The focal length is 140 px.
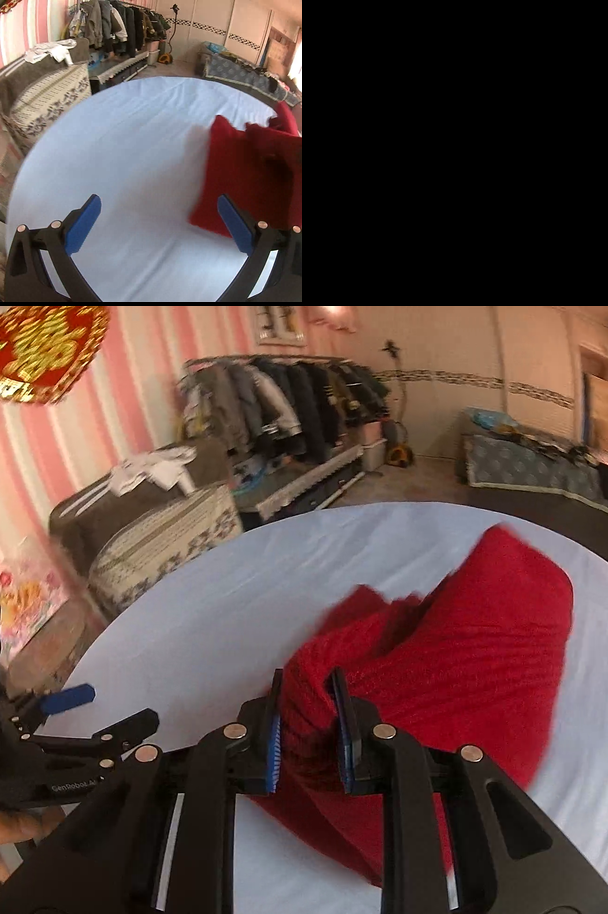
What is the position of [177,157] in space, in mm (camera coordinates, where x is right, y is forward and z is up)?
(53, 285, -12)

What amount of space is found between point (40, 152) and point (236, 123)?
548mm

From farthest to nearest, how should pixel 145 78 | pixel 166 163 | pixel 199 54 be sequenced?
pixel 199 54
pixel 145 78
pixel 166 163

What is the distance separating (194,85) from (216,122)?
12.11 inches

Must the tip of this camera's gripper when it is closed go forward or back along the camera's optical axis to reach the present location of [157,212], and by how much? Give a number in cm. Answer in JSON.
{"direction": "forward", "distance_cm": 8.3}

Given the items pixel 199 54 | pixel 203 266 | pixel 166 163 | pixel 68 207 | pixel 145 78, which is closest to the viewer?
pixel 203 266

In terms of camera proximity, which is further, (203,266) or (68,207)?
(68,207)

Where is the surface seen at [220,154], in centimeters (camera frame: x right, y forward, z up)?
(13.7, 25.9, -0.6)

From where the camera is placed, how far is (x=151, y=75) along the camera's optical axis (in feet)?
7.910

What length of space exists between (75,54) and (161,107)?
94.3 cm

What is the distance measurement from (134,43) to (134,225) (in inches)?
79.41

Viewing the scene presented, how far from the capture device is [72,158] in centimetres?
26.6

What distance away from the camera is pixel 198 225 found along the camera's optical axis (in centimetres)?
19.2

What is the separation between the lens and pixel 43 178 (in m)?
0.229

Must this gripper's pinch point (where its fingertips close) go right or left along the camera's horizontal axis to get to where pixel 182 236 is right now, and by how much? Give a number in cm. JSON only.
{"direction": "right", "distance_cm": 4.0}

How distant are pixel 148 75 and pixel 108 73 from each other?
3.628 feet

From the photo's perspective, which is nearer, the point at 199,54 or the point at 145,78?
the point at 145,78

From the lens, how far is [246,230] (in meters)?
0.058

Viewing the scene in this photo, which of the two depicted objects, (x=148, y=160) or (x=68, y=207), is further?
(x=148, y=160)

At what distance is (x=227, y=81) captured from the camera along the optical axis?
1.665 meters

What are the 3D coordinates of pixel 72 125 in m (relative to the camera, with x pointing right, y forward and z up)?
(-0.203, 0.326, 0.064)

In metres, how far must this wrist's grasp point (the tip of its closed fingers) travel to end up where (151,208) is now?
0.102

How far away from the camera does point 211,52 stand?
229.6cm

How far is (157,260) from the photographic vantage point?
0.535 ft

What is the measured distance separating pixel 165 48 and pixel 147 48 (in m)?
0.680

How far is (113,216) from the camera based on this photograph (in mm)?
203

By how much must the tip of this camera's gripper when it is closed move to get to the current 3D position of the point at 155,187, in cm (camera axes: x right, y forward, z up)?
(0.0, 11.0, -2.6)
